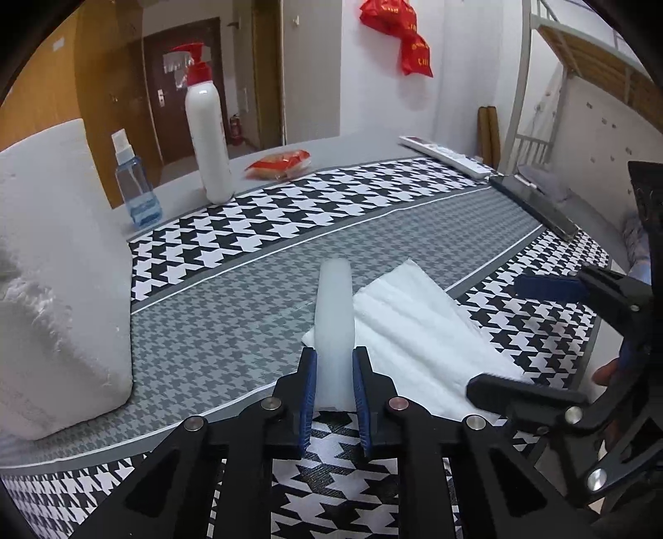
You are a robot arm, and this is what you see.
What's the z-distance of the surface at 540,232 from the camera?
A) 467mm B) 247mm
B) 247mm
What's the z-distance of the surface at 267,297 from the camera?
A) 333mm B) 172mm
B) 172mm
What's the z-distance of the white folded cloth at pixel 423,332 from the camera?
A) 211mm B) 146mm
B) 146mm
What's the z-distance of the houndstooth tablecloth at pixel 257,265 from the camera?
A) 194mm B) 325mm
A) 194mm
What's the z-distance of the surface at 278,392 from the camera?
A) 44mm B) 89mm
B) 89mm
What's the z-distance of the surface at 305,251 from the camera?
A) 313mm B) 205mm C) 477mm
B) 205mm
